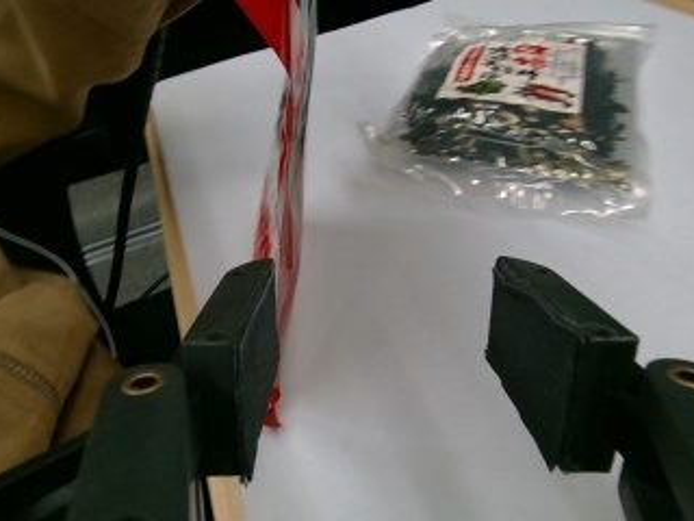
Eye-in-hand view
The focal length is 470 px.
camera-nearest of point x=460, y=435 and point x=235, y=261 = point x=460, y=435
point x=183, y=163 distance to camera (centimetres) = 39.5
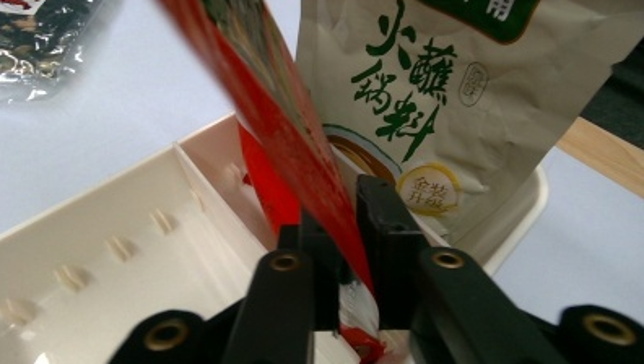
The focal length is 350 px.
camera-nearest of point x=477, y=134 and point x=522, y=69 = point x=522, y=69
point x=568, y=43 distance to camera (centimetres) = 9.6
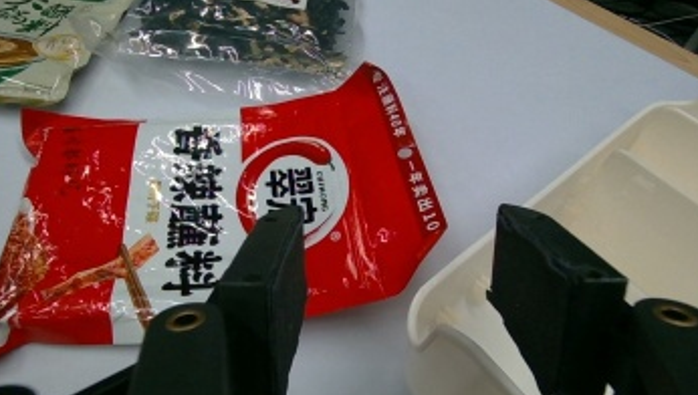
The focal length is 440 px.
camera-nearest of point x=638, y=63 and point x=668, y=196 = point x=668, y=196
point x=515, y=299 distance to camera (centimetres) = 8.9
